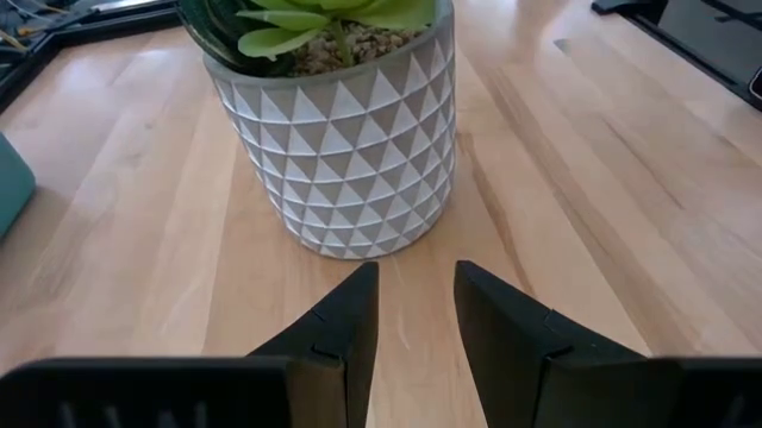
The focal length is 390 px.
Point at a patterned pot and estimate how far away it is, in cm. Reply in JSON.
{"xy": [348, 130], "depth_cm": 17.1}
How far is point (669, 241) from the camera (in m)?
0.224
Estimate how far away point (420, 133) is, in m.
0.190
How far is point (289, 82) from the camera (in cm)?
15.5
